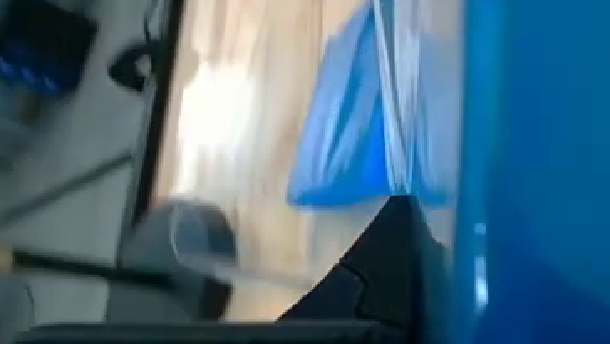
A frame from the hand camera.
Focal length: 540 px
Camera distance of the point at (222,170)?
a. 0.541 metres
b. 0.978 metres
a.

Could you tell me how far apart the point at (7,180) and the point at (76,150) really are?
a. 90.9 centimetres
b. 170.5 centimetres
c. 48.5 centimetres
a.

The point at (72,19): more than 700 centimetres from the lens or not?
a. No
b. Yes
a.

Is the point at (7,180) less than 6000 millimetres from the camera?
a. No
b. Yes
b.

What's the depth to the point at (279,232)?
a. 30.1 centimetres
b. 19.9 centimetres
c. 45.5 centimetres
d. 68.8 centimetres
c.

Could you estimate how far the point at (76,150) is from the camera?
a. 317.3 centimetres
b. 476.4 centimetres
a.

